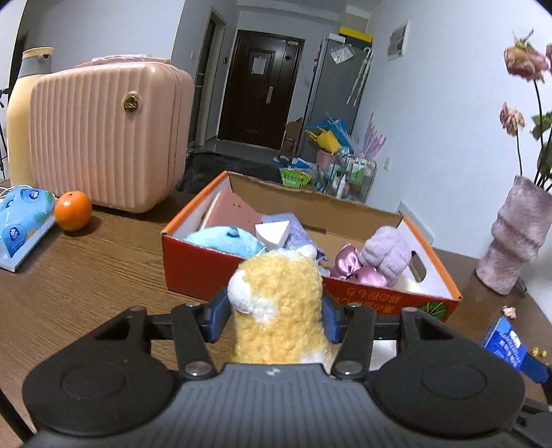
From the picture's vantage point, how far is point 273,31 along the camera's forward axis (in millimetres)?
3431

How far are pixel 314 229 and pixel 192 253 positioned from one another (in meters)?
0.267

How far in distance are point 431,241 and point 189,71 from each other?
116.90 inches

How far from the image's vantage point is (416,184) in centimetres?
121.5

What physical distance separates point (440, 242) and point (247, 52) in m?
4.294

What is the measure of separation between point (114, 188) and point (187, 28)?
269.6 cm

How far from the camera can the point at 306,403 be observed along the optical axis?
47mm

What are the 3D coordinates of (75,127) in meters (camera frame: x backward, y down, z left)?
(-0.281, -0.156, 0.302)

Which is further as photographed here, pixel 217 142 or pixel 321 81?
pixel 217 142

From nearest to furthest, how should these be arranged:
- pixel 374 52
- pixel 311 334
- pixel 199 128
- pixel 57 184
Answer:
pixel 311 334, pixel 57 184, pixel 374 52, pixel 199 128

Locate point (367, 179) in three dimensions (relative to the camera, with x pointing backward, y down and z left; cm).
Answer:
(-181.6, -37.8, -69.4)

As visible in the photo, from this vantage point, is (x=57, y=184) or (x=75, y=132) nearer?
(x=75, y=132)

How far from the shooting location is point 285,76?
3864mm

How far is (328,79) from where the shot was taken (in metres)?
2.388

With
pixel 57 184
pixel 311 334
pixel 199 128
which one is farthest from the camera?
pixel 199 128

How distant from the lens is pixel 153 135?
302mm

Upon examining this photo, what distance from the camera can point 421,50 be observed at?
116.7 centimetres

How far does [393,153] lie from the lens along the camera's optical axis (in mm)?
1544

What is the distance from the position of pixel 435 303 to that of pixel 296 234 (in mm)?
194

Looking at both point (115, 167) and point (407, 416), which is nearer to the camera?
point (407, 416)

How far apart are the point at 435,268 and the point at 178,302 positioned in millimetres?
316

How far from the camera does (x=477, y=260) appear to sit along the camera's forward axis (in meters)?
0.502

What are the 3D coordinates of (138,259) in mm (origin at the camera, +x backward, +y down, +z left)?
(-288, 36, 168)
